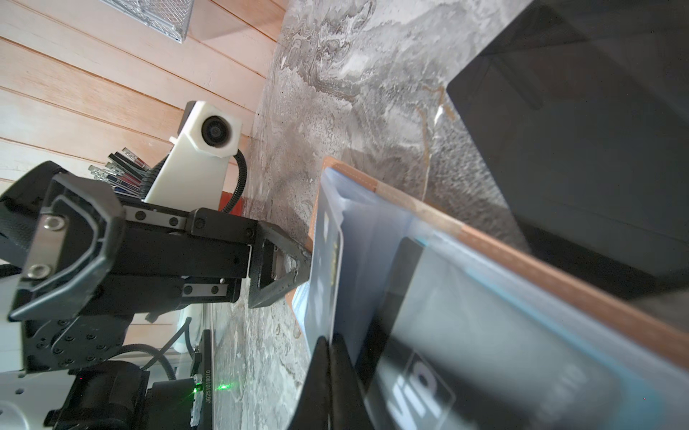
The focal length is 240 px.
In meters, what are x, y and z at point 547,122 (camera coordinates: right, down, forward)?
(0.064, -0.024, 0.070)

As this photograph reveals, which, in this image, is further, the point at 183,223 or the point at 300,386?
the point at 183,223

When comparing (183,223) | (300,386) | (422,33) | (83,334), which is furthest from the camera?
(83,334)

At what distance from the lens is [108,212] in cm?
9.0

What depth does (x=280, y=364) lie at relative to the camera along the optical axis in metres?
0.18

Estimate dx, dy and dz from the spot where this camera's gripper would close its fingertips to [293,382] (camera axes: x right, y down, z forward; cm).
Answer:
(-2.1, 5.4, 6.3)

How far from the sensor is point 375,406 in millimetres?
92

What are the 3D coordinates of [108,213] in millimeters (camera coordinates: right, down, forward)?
(-81, 1, 89)

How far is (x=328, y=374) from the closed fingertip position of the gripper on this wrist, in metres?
0.02

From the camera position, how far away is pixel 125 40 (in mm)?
404

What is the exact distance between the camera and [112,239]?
3.31 inches

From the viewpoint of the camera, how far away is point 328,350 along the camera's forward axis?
83mm

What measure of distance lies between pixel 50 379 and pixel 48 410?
0.096 ft

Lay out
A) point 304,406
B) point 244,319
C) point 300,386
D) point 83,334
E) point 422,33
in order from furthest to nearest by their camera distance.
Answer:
point 244,319 → point 83,334 → point 300,386 → point 422,33 → point 304,406

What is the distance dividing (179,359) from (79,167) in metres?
0.37

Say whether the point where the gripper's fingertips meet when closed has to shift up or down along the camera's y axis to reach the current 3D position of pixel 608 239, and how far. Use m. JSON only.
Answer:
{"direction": "up", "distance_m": 0.044}

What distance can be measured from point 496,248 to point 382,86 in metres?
0.11

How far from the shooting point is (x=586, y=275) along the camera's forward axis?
5.8 centimetres

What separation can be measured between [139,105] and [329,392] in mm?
559

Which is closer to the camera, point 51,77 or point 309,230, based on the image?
point 309,230

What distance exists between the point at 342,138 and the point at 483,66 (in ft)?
0.30

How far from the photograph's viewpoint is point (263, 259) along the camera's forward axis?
0.20 meters

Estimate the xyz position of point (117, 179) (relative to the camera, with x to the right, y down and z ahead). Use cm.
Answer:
(-27.3, -3.9, 31.3)

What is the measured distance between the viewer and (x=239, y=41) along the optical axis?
466mm

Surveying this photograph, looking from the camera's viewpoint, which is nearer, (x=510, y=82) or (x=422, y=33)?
(x=510, y=82)

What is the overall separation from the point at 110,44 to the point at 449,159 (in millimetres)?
561

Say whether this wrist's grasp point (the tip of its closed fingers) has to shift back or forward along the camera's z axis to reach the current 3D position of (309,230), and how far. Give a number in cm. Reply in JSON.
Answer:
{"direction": "forward", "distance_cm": 8.8}
